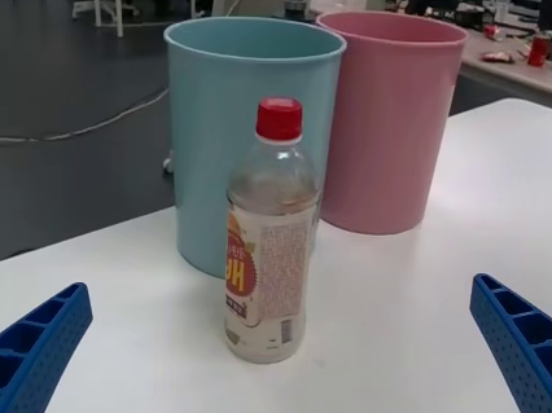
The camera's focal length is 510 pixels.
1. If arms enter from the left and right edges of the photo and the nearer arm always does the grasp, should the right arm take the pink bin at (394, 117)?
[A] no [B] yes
B
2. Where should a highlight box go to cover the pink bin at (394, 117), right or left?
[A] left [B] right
B
